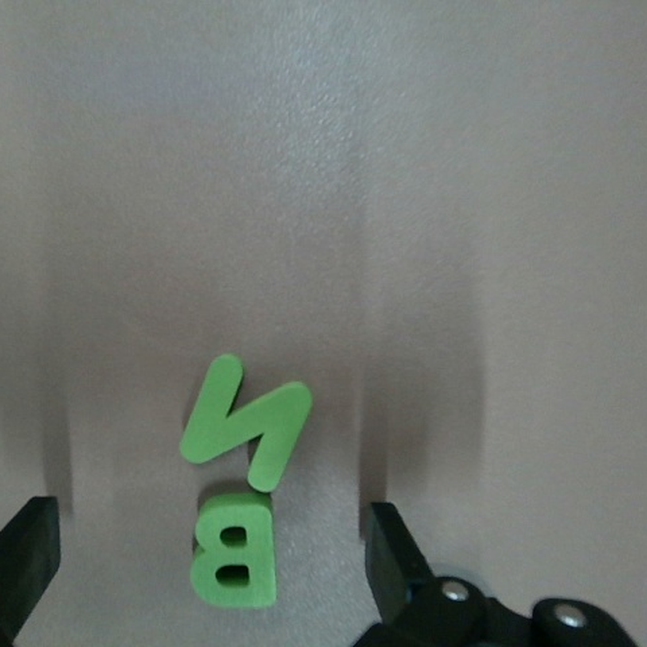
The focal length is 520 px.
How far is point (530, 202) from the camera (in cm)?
14.1
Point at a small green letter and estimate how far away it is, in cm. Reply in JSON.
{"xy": [235, 553], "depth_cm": 14.8}
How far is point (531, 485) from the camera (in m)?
0.15
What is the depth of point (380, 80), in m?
0.14
